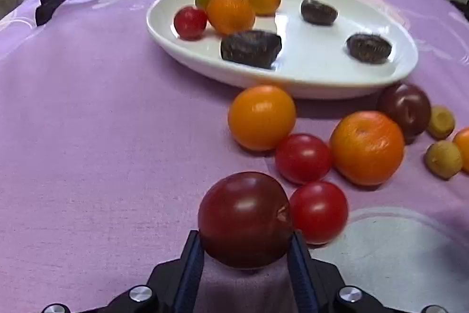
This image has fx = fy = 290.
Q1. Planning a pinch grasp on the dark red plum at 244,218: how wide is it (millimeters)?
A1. Roughly 35mm.

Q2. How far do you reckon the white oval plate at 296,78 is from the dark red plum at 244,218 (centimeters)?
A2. The distance is about 9.7cm.

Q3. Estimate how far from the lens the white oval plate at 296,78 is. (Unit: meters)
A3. Roughly 0.163m.

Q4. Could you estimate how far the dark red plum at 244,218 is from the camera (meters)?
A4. I'd say 0.102m.

